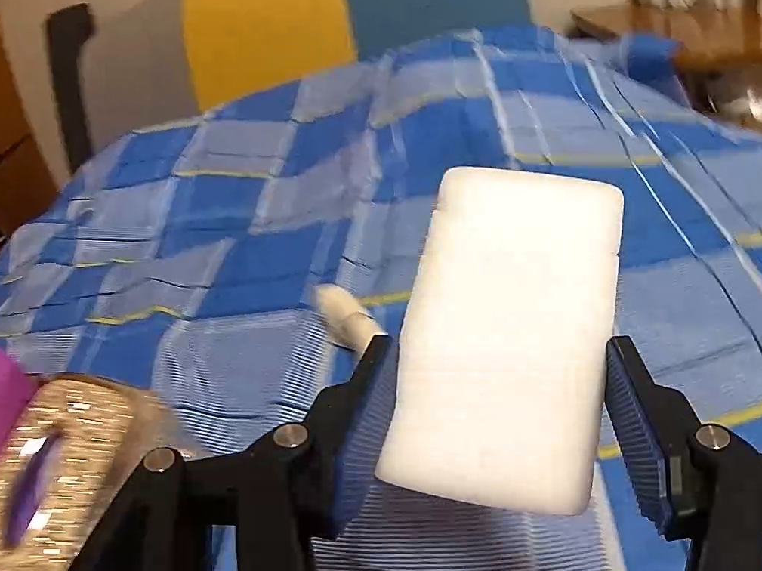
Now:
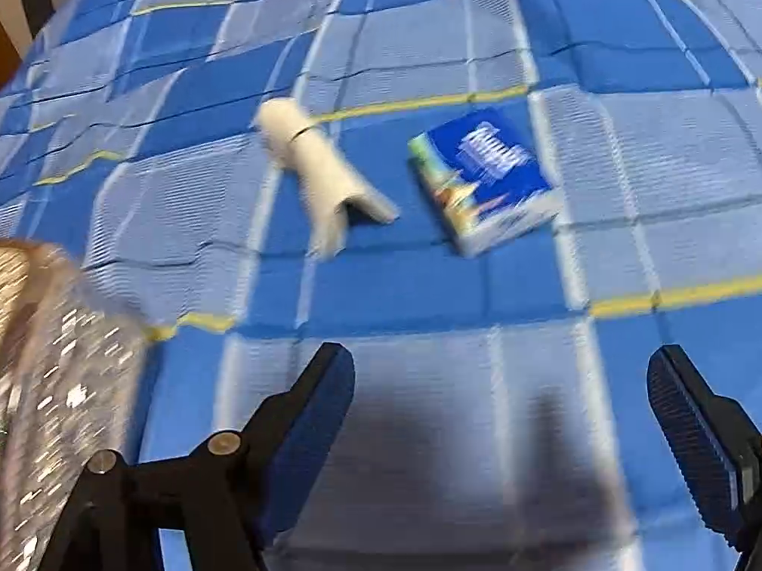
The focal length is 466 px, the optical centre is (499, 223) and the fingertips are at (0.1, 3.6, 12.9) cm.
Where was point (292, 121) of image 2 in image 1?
[343, 306]
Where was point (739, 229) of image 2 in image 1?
[719, 375]
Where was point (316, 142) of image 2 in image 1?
[366, 327]
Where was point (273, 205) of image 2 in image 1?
[330, 376]
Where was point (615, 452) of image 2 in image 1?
[620, 563]
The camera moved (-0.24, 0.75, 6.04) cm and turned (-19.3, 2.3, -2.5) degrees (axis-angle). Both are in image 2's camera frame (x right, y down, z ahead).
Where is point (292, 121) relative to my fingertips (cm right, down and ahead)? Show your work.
Same point in image 1: (343, 306)
Lens distortion: too large to triangulate
Estimated depth ≈ 24.3 cm
Right of the camera ≈ -11.9 cm
Down from the camera ≈ -5.8 cm
From the fingertips = (right, down, depth) - fingertips = (-11.9, -5.8, 24.3) - (0.1, 3.6, 12.9) = (-12.0, -9.4, 11.4) cm
Between the fingers? no
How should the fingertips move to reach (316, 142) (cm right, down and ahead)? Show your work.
Same point in image 1: (366, 327)
Lens distortion: too large to triangulate
Estimated depth ≈ 23.3 cm
Right of the camera ≈ -9.8 cm
Down from the camera ≈ -4.3 cm
From the fingertips = (right, down, depth) - fingertips = (-9.8, -4.3, 23.3) - (0.1, 3.6, 12.9) = (-9.9, -7.9, 10.4) cm
Between the fingers? no
